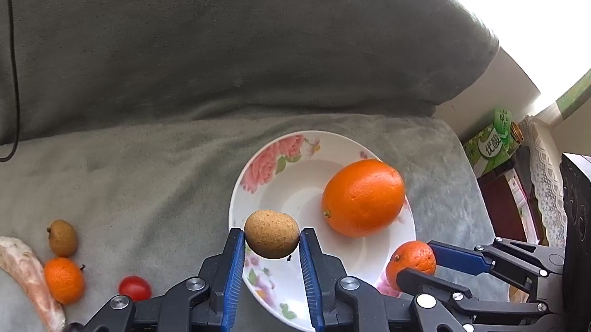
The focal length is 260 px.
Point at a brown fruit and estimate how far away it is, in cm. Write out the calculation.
Location: (271, 232)
Endpoints: (267, 258), (275, 211)
Apparent size = √((275 − 267)² + (258 − 211)²) = 48 px
Real size ≈ 2.3 cm
Depth = focal length × real size / apparent size = 260 × 2.3 / 48 = 12.5 cm
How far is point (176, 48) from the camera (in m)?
0.181
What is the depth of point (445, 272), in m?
0.239
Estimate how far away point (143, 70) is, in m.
0.189
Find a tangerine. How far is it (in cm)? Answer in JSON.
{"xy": [363, 198], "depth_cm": 18.3}
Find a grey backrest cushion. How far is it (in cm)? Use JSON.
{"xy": [190, 6], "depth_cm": 14.9}
